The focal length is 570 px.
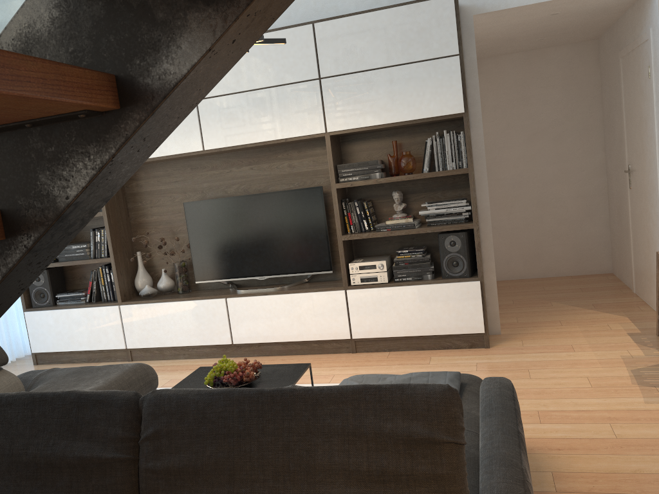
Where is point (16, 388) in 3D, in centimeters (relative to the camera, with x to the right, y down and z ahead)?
(-179, 81, 326)

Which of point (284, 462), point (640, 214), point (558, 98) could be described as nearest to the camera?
point (284, 462)

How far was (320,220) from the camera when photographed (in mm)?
4511

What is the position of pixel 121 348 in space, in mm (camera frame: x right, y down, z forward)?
(-1793, 881, 4931)

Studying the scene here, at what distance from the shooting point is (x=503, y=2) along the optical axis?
4.07 m

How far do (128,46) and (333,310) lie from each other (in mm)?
3654

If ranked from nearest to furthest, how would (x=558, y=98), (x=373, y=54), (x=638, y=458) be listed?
1. (x=638, y=458)
2. (x=373, y=54)
3. (x=558, y=98)

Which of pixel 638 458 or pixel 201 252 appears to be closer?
pixel 638 458

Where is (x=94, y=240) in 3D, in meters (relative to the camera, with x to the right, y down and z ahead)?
(-2.01, -0.06, 4.88)

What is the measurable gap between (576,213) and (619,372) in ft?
9.66

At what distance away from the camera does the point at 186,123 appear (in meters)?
4.46

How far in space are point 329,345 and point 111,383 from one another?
180cm

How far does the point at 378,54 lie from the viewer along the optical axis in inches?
158

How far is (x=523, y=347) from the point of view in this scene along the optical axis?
4.07 meters

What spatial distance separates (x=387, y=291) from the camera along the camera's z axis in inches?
168

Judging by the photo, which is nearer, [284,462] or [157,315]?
[284,462]

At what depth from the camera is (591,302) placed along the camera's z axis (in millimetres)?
5006

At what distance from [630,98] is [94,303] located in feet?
15.9

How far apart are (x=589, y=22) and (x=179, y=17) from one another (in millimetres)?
5003

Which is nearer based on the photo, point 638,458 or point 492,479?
point 492,479

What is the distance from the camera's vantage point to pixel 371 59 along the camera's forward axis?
403cm

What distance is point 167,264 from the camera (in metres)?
4.84

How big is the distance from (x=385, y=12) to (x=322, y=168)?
1259 millimetres
